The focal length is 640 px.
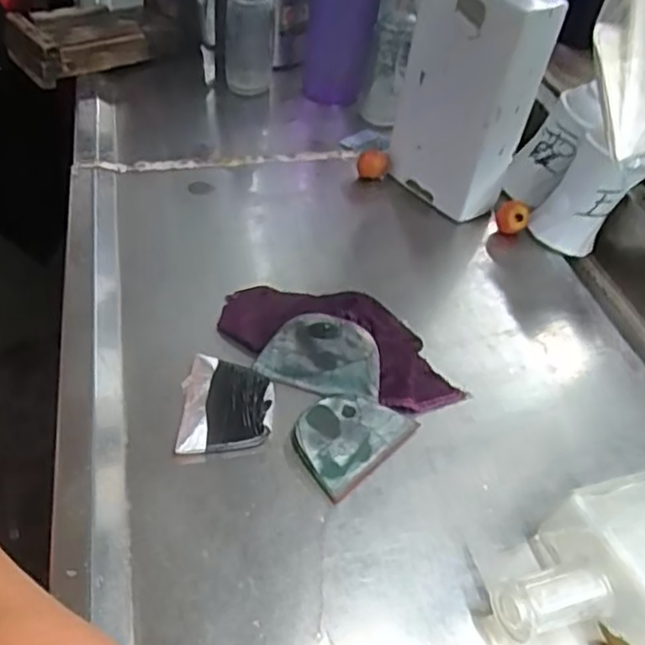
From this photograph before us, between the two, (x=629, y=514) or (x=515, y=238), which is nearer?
(x=629, y=514)

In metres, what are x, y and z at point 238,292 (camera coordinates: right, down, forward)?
(-0.069, -0.022, 0.511)

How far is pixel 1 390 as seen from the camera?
3.708 ft

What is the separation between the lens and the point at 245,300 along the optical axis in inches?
19.72

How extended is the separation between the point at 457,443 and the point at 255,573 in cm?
16.7

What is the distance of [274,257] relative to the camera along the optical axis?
1.867ft

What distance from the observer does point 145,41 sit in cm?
82.1

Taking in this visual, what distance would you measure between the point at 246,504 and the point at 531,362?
9.73 inches

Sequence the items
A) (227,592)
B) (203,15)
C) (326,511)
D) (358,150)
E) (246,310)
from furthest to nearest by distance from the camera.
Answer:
1. (203,15)
2. (358,150)
3. (246,310)
4. (326,511)
5. (227,592)

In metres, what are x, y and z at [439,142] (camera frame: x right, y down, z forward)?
(0.098, -0.154, 0.615)

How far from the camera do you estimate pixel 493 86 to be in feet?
1.786

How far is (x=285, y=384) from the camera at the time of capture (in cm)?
44.5

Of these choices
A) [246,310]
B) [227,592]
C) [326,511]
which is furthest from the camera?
[246,310]

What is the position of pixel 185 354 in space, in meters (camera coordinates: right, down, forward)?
(-0.102, 0.025, 0.462)

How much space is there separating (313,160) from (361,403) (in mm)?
334

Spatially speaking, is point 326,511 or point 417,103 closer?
point 326,511

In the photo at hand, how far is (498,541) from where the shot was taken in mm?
381

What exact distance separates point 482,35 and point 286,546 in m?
0.415

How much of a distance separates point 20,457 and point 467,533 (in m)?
0.975

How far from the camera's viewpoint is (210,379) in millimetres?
436

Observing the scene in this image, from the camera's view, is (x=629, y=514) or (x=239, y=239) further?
(x=239, y=239)

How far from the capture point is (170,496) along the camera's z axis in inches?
14.47

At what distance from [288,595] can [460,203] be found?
40.5 centimetres
